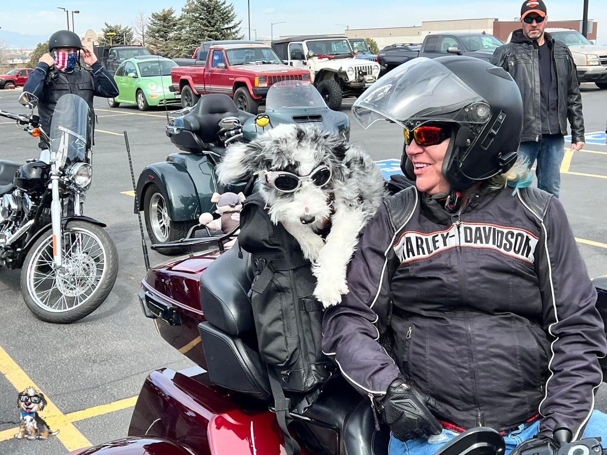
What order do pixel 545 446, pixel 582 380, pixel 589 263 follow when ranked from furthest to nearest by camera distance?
pixel 589 263
pixel 582 380
pixel 545 446

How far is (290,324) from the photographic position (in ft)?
6.00

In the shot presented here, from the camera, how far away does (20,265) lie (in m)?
4.73

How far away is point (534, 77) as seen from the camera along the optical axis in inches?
223

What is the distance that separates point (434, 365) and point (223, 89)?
53.8ft

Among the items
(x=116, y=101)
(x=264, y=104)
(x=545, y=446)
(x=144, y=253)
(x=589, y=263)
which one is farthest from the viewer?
(x=116, y=101)

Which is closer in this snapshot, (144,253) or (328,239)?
(328,239)

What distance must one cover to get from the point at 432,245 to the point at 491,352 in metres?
0.32

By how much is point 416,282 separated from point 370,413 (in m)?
0.38

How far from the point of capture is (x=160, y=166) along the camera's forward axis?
5941 mm

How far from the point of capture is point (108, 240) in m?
4.57

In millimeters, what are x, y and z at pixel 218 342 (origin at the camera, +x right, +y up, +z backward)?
(-250, -337, -1965)

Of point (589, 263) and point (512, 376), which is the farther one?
point (589, 263)

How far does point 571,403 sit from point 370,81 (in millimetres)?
17779

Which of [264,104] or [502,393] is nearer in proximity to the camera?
[502,393]

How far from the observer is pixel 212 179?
5.71m

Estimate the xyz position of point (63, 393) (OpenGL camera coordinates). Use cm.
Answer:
(-131, -91, -365)

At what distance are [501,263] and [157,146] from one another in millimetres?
12029

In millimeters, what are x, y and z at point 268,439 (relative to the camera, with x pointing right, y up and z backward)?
(-99, -606, -1903)

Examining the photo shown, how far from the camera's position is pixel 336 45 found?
2031 cm

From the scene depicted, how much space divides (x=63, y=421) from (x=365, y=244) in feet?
7.31

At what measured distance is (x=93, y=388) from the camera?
369 centimetres

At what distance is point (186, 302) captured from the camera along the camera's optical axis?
236cm
